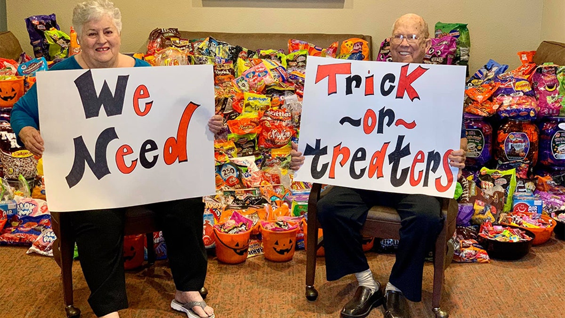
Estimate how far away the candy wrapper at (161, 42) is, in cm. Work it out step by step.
Edge pixels: (146, 51), (180, 34)
Real span ≈ 24.1 cm
Apparent span = √((180 − 146)² + (51 − 34)²) = 38 px
Focal length ≈ 590 px
Depth = focal length × real span / apparent span = 590 × 24.1 / 38 = 374.2 cm
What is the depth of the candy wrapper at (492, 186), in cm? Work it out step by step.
Edge pixels: (504, 170), (504, 212)
Real span ≈ 20.6 cm
Apparent span = 212 − 170 = 42 px
Depth = focal length × real span / apparent span = 590 × 20.6 / 42 = 289.4 cm
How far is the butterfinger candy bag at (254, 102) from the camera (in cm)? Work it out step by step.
Edge pixels: (243, 102), (270, 102)
Real span ≈ 15.3 cm
Apparent span = 270 − 243 = 27 px
Depth = focal length × real span / apparent span = 590 × 15.3 / 27 = 334.3 cm
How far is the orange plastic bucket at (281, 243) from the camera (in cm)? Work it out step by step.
Edge pixels: (283, 220), (283, 262)
Real span ≈ 17.4 cm
Apparent span = 262 − 220 = 42 px
Depth = focal length × real span / apparent span = 590 × 17.4 / 42 = 244.4 cm
